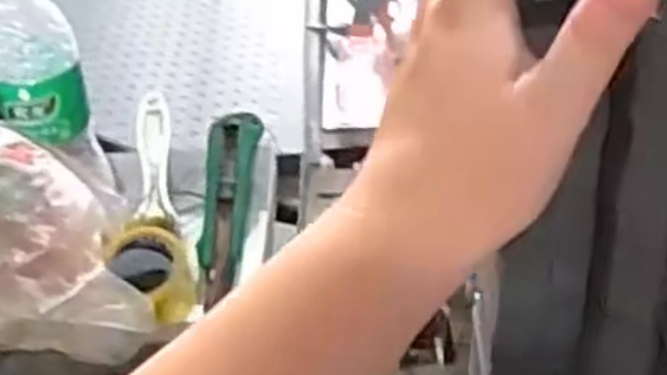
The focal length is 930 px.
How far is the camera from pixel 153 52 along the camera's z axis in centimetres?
132.8

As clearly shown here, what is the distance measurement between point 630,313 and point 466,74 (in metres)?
0.12

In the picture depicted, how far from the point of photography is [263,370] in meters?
0.28

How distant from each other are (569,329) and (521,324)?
0.02 m

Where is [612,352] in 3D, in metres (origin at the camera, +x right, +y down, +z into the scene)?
(0.108, 0.063, 0.365)

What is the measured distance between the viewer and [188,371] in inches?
11.18

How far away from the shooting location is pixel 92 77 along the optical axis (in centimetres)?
125.5

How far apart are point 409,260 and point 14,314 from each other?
11.82 inches

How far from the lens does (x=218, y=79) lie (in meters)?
1.27

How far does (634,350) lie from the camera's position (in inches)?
14.01

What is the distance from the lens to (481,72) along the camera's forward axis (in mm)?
291

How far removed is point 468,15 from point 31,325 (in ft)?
1.06

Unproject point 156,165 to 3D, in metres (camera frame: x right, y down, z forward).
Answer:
(-0.134, -0.017, 0.705)

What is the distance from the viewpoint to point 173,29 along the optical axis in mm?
1383

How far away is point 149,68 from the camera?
128.2cm

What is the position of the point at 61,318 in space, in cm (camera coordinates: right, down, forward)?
(-14.9, 7.1, 51.9)

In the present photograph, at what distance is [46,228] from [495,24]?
337 millimetres

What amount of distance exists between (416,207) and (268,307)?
54mm
